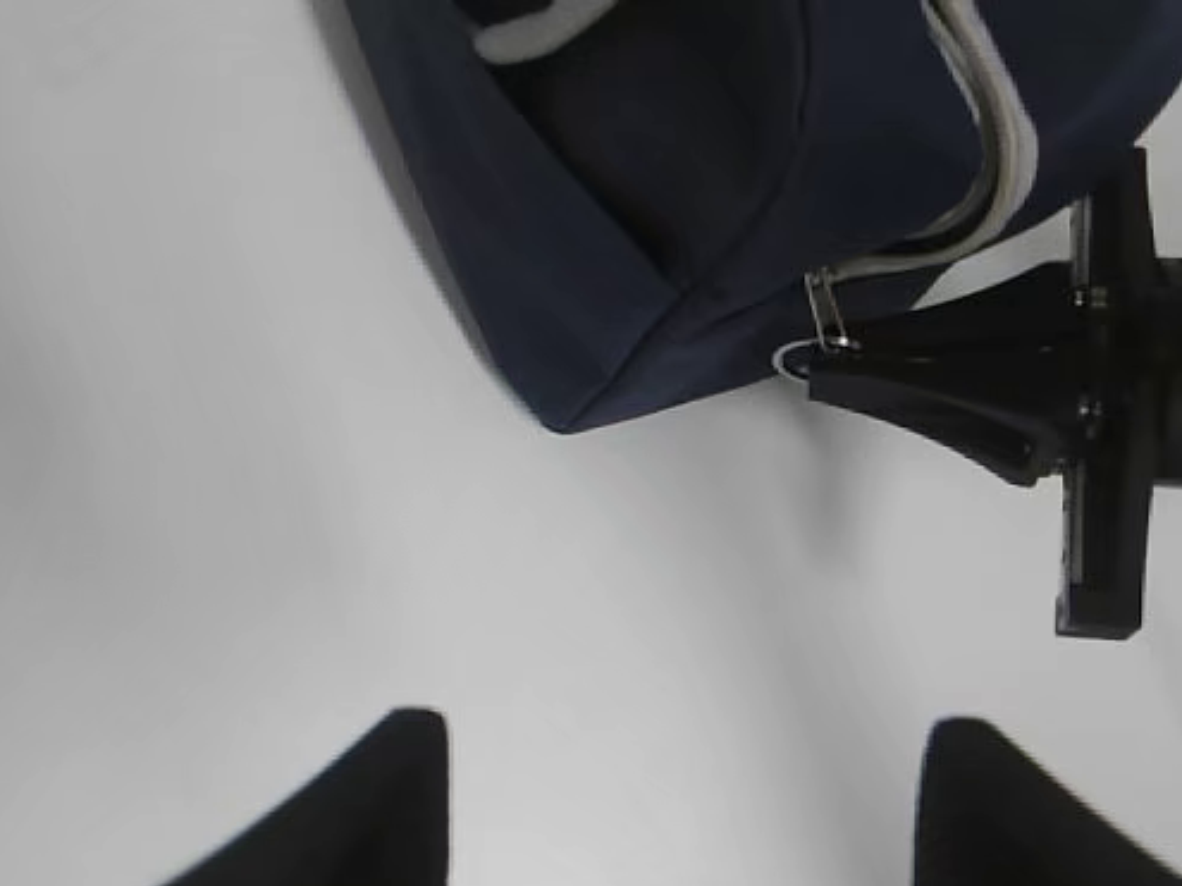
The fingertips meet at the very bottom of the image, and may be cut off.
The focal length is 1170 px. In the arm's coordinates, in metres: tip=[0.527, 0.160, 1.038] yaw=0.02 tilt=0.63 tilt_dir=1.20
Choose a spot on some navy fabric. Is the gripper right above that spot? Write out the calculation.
Navy fabric: at (636, 192)
Where the gripper would land: (462, 799)
Error right in the image ≈ 0.024 m
Error up in the image ≈ 0.144 m
Image right, in the arm's axes = (cos(yaw), sin(yaw)) = (cos(0.02), sin(0.02)) = (1.000, 0.020)
Image up, in the arm's axes = (-sin(yaw), cos(yaw)) = (-0.020, 1.000)
Move = error right × image right + error up × image up = 0.024 × (1.000, 0.020) + 0.144 × (-0.020, 1.000) = (0.021, 0.144) m
New position = tip + move = (0.527, 0.160) + (0.021, 0.144) = (0.548, 0.304) m
Distance to move = √(0.021² + 0.144²) = 0.146 m
Lined up (within 0.02 m)? 0.146 ≥ 0.02, so no
